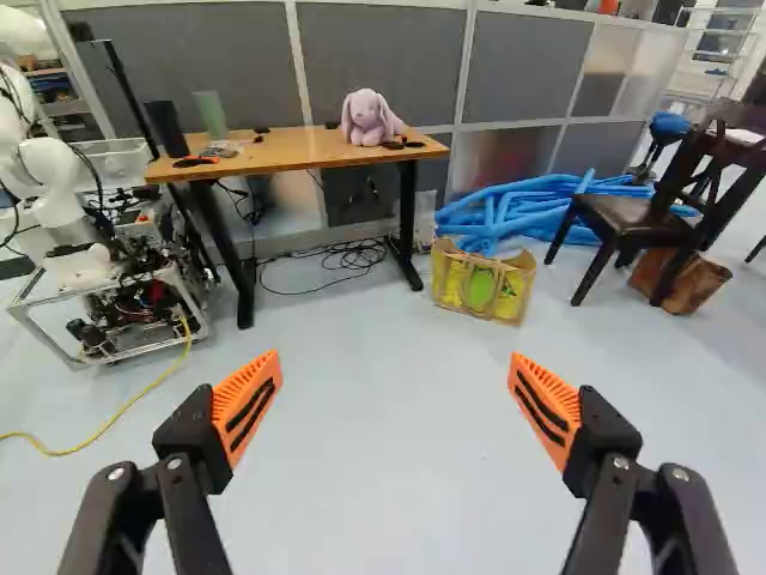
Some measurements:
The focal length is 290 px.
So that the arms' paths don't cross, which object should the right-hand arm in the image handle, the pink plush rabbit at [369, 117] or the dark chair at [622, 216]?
The dark chair
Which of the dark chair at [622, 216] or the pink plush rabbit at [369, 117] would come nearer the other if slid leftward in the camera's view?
The dark chair
